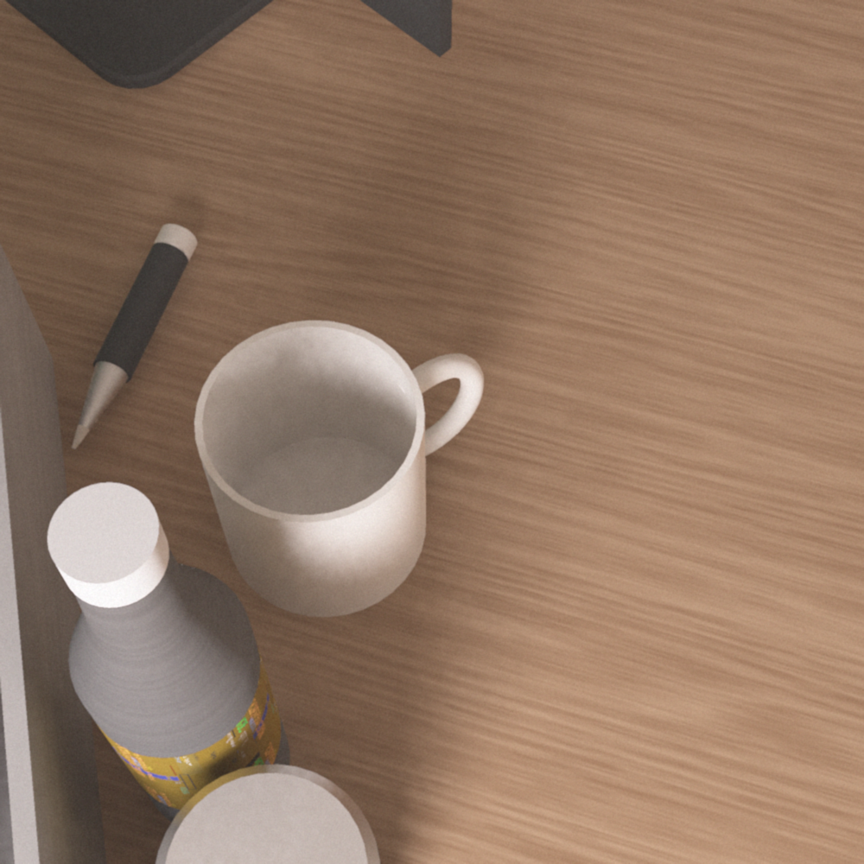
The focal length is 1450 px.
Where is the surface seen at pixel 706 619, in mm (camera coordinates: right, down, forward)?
(118, 81, 624)

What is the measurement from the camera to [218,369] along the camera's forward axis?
568mm

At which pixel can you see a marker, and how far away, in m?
(136, 321), 0.674 m

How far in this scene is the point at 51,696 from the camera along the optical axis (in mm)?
529

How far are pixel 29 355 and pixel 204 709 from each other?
0.23m

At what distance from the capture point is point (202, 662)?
447mm

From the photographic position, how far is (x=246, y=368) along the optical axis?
0.58 m

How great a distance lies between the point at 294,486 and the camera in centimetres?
64.9

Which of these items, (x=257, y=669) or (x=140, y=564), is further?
(x=257, y=669)

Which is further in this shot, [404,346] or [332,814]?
[404,346]

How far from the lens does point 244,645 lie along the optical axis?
1.536 ft

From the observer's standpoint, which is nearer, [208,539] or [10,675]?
[10,675]

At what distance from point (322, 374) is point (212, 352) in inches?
3.83

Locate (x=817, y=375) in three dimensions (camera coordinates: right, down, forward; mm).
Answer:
(182, -27, 680)

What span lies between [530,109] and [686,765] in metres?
0.35

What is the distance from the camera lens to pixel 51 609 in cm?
56.1

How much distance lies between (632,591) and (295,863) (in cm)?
22.0

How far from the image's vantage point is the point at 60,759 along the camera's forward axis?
52.4cm
